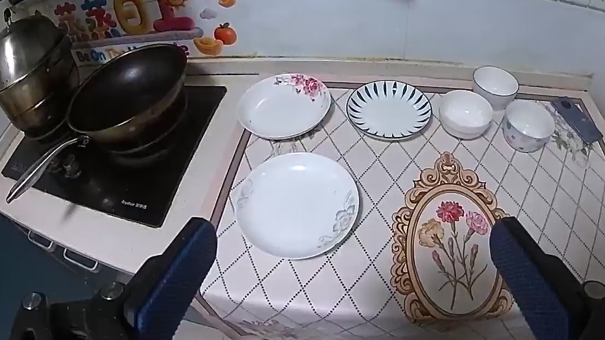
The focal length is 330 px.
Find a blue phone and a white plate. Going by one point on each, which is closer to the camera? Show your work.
Blue phone: pixel (574, 117), depth ≈ 68.2 cm
White plate: pixel (296, 205), depth ≈ 53.5 cm
Depths: 53.5 < 68.2
Closer: white plate
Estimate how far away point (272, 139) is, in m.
0.655
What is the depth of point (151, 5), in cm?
69.3
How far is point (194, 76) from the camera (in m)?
0.816
